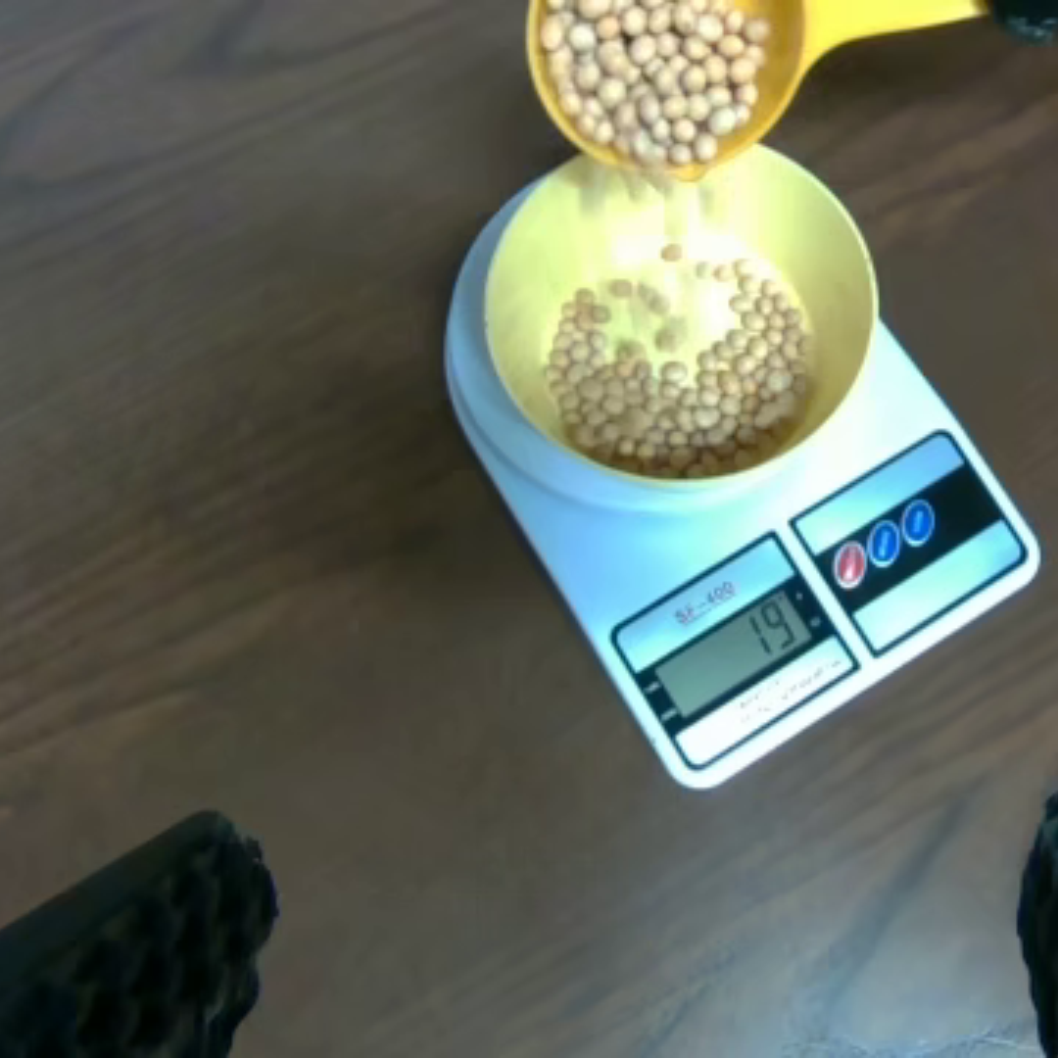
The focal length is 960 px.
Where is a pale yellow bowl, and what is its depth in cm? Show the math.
Location: (592, 230)
Opposite edges: (486, 330), (873, 311)
Apparent span = √((873 − 486)² + (330 − 311)²) = 387 px
Actual span ≈ 11.9 cm
Distance = focal length × actual span ÷ apparent span = 960 × 11.9 ÷ 387 = 29.5 cm
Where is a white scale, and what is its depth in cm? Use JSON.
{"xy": [762, 592], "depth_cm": 32.7}
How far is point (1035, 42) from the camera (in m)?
0.415
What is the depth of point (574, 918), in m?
0.316
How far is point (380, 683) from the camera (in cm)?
34.0
